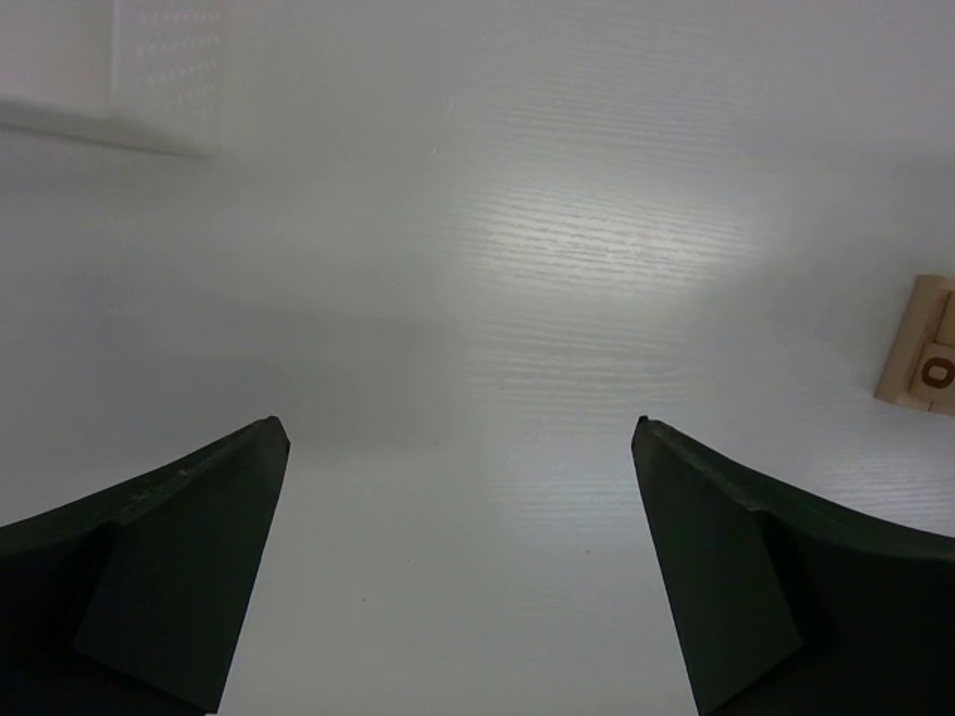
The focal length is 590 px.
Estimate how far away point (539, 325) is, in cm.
29.8
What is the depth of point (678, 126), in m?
0.287
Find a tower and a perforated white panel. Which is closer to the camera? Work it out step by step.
Tower: pixel (927, 339), depth ~ 32.1 cm
Perforated white panel: pixel (164, 60), depth ~ 19.9 cm
Compare the depths: 19.9 < 32.1
Closer: perforated white panel
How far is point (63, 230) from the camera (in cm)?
25.5
